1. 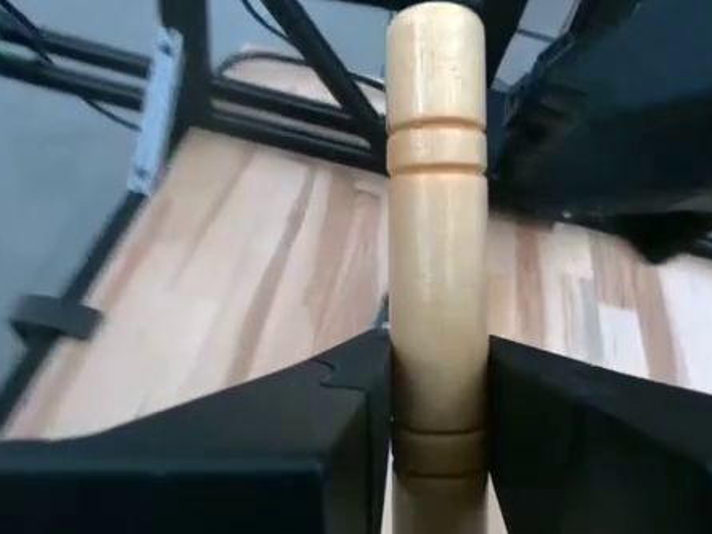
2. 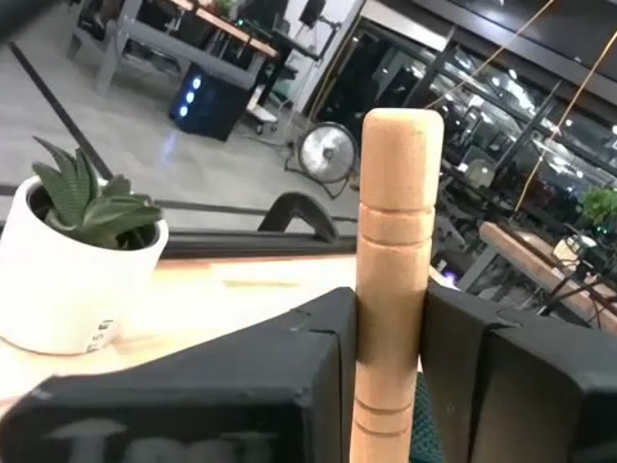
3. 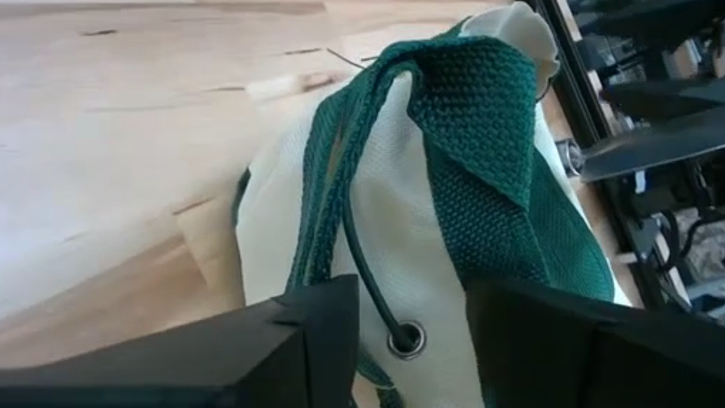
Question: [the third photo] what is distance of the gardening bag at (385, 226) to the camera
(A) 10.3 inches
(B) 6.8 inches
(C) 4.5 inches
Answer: (C) 4.5 inches

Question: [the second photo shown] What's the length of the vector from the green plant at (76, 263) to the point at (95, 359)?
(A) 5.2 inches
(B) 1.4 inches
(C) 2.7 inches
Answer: (C) 2.7 inches

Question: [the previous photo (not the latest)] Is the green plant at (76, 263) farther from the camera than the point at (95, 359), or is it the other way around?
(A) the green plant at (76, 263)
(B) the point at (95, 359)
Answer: (B) the point at (95, 359)

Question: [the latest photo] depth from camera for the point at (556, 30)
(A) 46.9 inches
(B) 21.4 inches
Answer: (B) 21.4 inches

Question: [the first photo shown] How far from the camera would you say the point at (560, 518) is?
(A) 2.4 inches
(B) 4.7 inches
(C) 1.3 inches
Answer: (A) 2.4 inches

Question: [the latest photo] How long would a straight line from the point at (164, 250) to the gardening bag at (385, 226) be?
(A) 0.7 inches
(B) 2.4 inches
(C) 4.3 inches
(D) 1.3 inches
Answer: (C) 4.3 inches

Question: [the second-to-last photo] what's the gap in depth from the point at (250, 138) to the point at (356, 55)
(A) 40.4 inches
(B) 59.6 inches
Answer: (A) 40.4 inches

